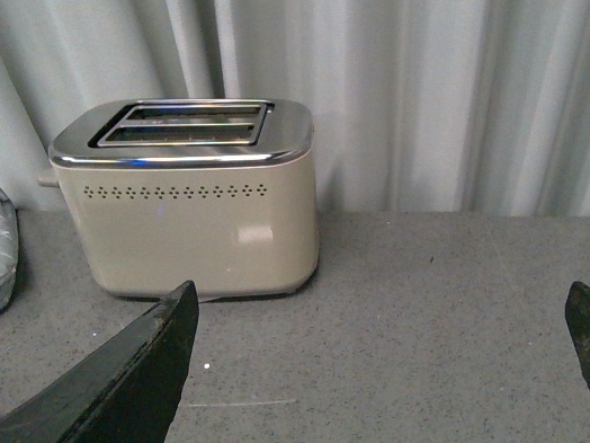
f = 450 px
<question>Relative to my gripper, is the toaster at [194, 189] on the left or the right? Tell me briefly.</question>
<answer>Left.</answer>
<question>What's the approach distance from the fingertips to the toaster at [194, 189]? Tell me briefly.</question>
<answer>Estimated 0.278 m.</answer>
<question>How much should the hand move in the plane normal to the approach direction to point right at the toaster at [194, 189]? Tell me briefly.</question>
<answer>Move 0.138 m to the left and 0.132 m down.</answer>
